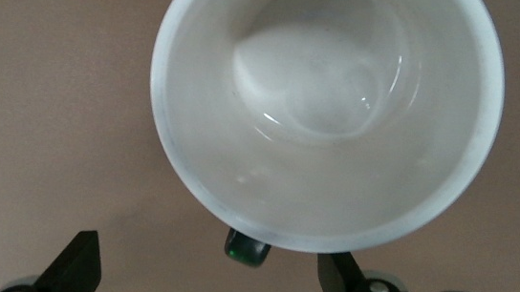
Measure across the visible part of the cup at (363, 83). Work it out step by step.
Physical span ≈ 10.5 cm
Endpoints: (151, 83), (503, 83)
Span in pixels = 503 − 151 = 352 px
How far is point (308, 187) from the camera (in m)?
0.143
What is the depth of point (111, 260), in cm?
23.6
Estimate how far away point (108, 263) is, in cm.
23.7
